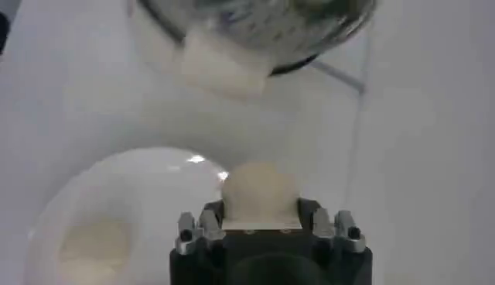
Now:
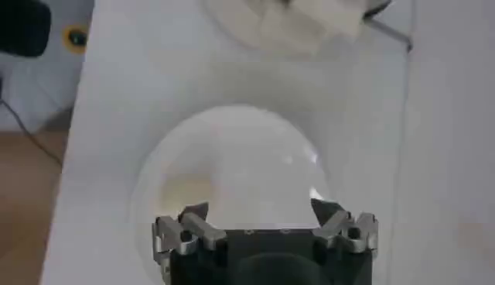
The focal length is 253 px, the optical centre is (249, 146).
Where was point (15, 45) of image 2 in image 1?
out of view
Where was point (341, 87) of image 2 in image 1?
[285, 129]
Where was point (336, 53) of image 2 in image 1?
[282, 94]
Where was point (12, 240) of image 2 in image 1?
out of view
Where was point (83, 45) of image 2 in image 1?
hidden
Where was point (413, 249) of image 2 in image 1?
out of view
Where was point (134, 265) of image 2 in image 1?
out of view
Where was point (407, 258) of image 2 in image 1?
out of view
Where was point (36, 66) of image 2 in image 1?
out of view
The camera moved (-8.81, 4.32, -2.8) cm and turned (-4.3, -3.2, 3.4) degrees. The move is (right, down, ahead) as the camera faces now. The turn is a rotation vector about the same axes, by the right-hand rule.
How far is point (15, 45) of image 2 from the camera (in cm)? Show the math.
Same point in image 1: out of view, so can't triangulate
Depth by eye ~ 67.4 cm
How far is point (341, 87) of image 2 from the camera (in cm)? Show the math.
Same point in image 1: (285, 129)
Lens distortion: small
With the camera's turn undone = (285, 129) rotated by (4.3, 3.2, -3.4) degrees = (298, 107)
Shift in x = 298 - 341 = -43 px
Pixels from centre = 298 - 249 = 49 px
Depth = (focal length * move right - pixels from centre * move ahead) / shift = (253 * (-8.81) - 49 * (-2.8)) / (-43) = (-2228.93 - (-137.2)) / (-43) = -2091.73 / (-43) = 48.6 cm
